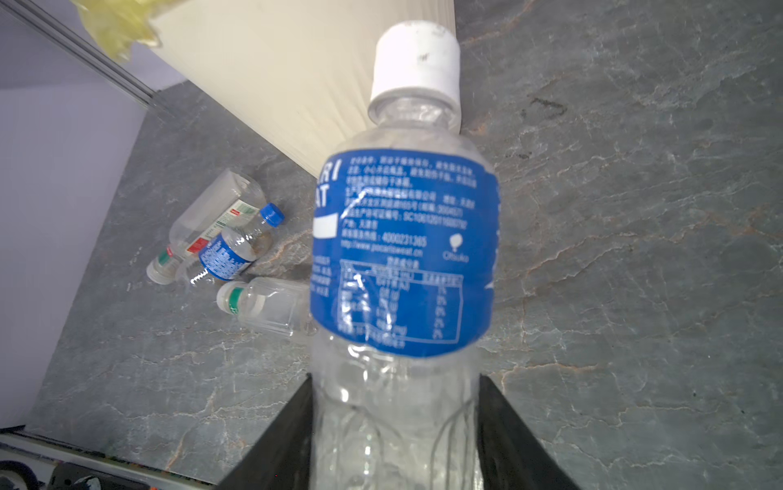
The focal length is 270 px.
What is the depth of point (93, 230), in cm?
59.2
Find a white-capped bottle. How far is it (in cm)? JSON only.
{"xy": [406, 191], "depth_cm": 6.6}
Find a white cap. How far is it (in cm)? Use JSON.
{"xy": [417, 50], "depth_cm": 8.1}
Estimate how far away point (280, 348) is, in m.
0.35
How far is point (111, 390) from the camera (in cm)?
43.2
